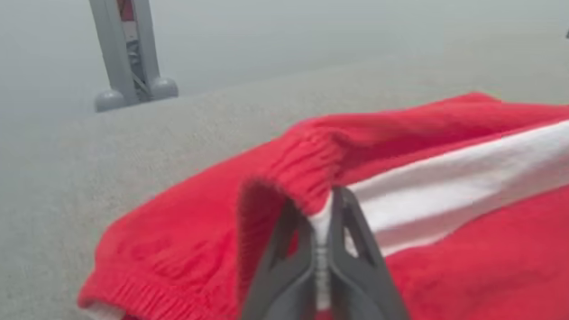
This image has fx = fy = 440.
What distance is the spot at pixel (133, 76) from the camera at? Reply in plain English.
The distance from the camera to the spot at pixel (133, 76) is 657 mm.
If I'm looking through this camera, how far away is the spot at pixel (183, 30)? Reply in plain English.
The spot at pixel (183, 30) has a depth from the camera of 652 mm.
How far is the spot at pixel (435, 22) from where the picture was taken? Reply in plain English.
The camera is separated from the spot at pixel (435, 22) by 837 mm.
how far past the spot at pixel (259, 91) is the spot at pixel (160, 43), depth-wise
Reply in plain English.
The range offset of the spot at pixel (160, 43) beyond the spot at pixel (259, 91) is 238 mm.
Compute the depth of the spot at pixel (324, 7) in camera coordinates. Reply in plain English.
Looking through the camera, the spot at pixel (324, 7) is about 722 mm away.
How far away from the viewer does the spot at pixel (0, 93) sit? Reply in plain English.
The spot at pixel (0, 93) has a depth from the camera of 586 mm.
